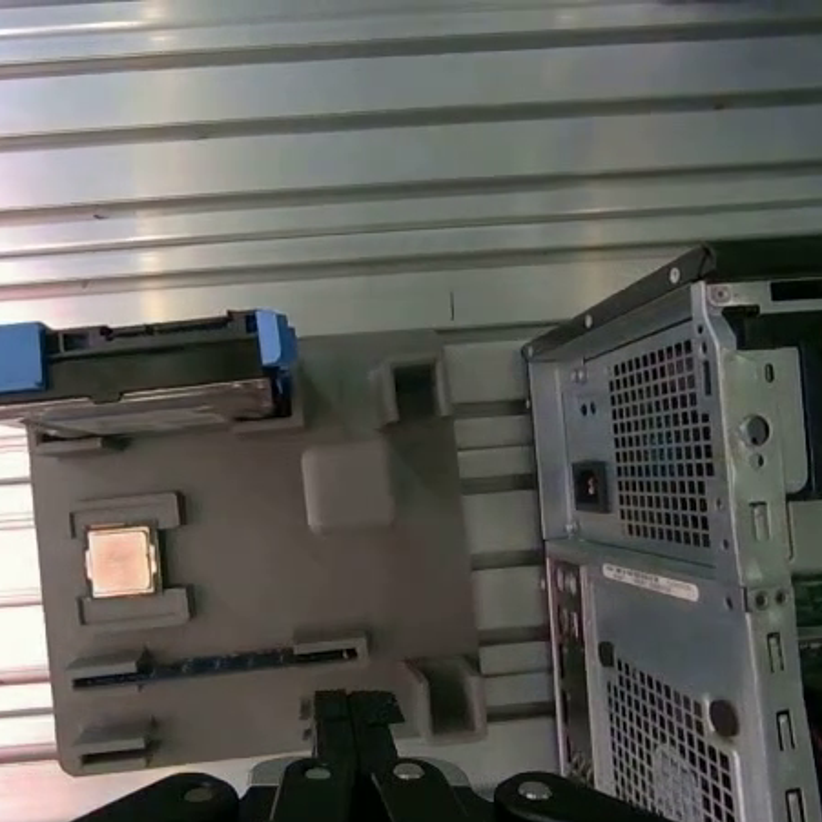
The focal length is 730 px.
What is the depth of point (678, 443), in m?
0.247
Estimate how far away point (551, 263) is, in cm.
38.5
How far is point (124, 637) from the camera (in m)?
0.362
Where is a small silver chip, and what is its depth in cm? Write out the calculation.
Pixel: (119, 551)
Edges: (86, 562), (157, 562)
Span in the image = 157 - 86 = 71 px
True span ≈ 3.5 cm
Distance from the camera = focal length × true span / span in the image = 730 × 3.5 / 71 = 36.0 cm
